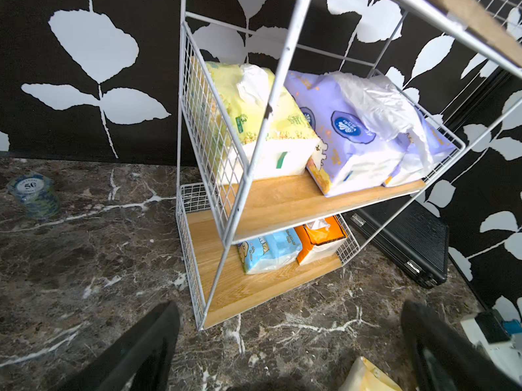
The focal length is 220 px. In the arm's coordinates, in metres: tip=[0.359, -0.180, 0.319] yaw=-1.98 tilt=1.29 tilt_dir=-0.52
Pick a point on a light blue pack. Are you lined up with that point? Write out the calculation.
Light blue pack: pixel (268, 250)
Spot straight below the gripper: below the picture
Offset right in the picture ≈ 0.046 m
Offset up in the picture ≈ 0.170 m
Picture right, in the arm's axes = (cos(yaw), sin(yaw)) = (cos(-1.98), sin(-1.98)) = (-0.398, -0.917)
Picture up, in the arm's axes = (-sin(yaw), cos(yaw)) = (0.917, -0.398)
Move = offset right × picture right + offset up × picture up = 0.046 × (-0.398, -0.917) + 0.170 × (0.917, -0.398) = (0.138, -0.110) m
New position = tip + move = (0.359, -0.180) + (0.138, -0.110) = (0.497, -0.290) m
Length of the move = √(0.138² + (-0.110)²) = 0.176 m
Lined up (within 0.02 m)? 0.176 ≥ 0.02, so no
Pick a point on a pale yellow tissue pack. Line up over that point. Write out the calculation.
Pale yellow tissue pack: pixel (251, 108)
Spot straight below the gripper: below the picture
Offset right in the picture ≈ -0.040 m
Offset up in the picture ≈ 0.142 m
Picture right, in the arm's axes = (cos(yaw), sin(yaw)) = (cos(-1.98), sin(-1.98)) = (-0.398, -0.917)
Picture up, in the arm's axes = (-sin(yaw), cos(yaw)) = (0.917, -0.398)
Move = offset right × picture right + offset up × picture up = -0.040 × (-0.398, -0.917) + 0.142 × (0.917, -0.398) = (0.146, -0.020) m
New position = tip + move = (0.359, -0.180) + (0.146, -0.020) = (0.505, -0.200) m
Length of the move = √(0.146² + (-0.020)²) = 0.147 m
Lined up before moving (within 0.02 m)? 0.147 ≥ 0.02, so no
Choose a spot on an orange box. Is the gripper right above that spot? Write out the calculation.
Orange box: pixel (320, 237)
Spot straight below the gripper: below the picture
Offset right in the picture ≈ 0.138 m
Offset up in the picture ≈ 0.205 m
Picture right, in the arm's axes = (cos(yaw), sin(yaw)) = (cos(-1.98), sin(-1.98)) = (-0.398, -0.917)
Picture up, in the arm's axes = (-sin(yaw), cos(yaw)) = (0.917, -0.398)
Move = offset right × picture right + offset up × picture up = 0.138 × (-0.398, -0.917) + 0.205 × (0.917, -0.398) = (0.133, -0.208) m
New position = tip + move = (0.359, -0.180) + (0.133, -0.208) = (0.492, -0.388) m
Length of the move = √(0.133² + (-0.208)²) = 0.247 m
Lined up (within 0.02 m)? 0.247 ≥ 0.02, so no
